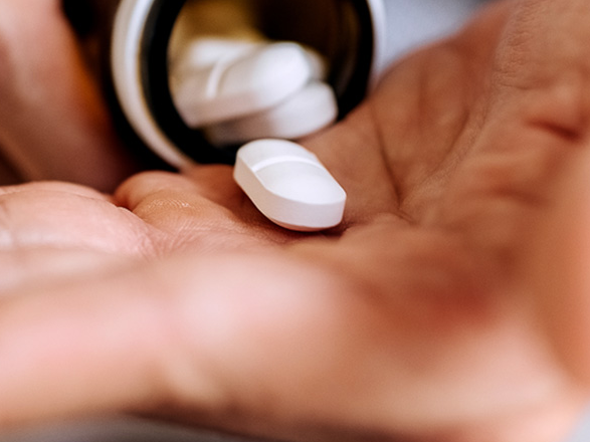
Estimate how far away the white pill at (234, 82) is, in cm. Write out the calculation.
Endpoints: (170, 90), (307, 56)
Actual span ≈ 2.0 cm
Apparent span = √((307 - 170)² + (90 - 56)²) = 141 px
Focal length ≈ 2020 px
Distance = focal length × actual span / apparent span = 2020 × 2.0 / 141 = 28.7 cm
